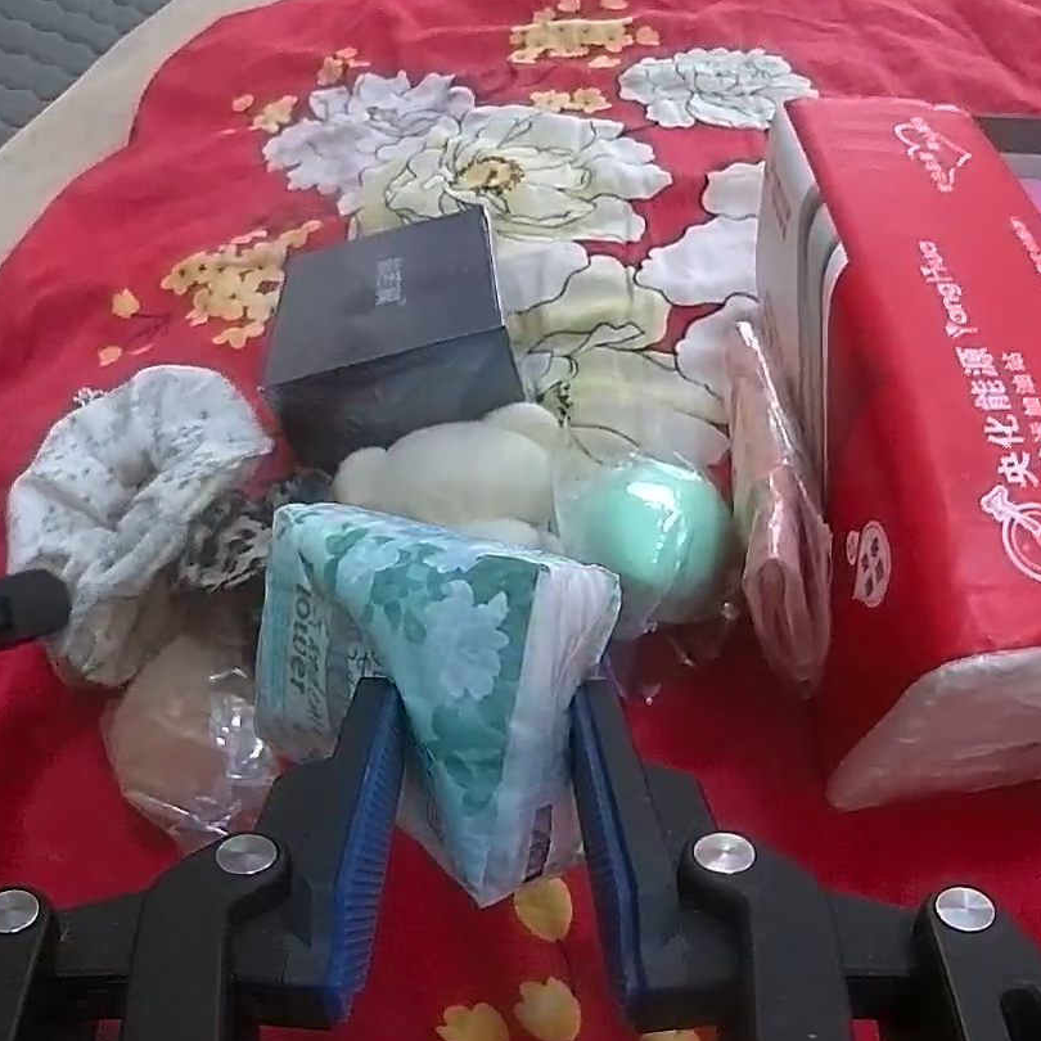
Input: Depth-wise, which is further back, the fluffy cream toy at (x=469, y=478) or the mint green ball at (x=648, y=518)?
Output: The fluffy cream toy.
Input: So how far is the fluffy cream toy at (x=469, y=478) from the big red carton at (x=983, y=444) (centimeters)?
Output: Roughly 13.4 cm.
Input: width of the dark box at (x=391, y=338) (centimeters)?
Output: Roughly 7.1 cm.
Input: Which one is closer to the lens, the dark box at (x=391, y=338) or the big red carton at (x=983, y=444), in this image?
Output: The big red carton.
